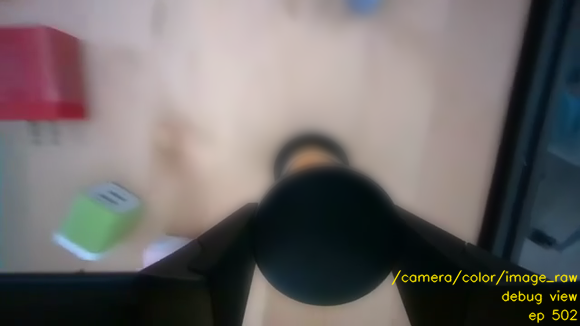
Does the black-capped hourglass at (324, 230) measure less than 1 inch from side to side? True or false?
False
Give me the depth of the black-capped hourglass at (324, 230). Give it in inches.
I'd estimate 3.6 inches.
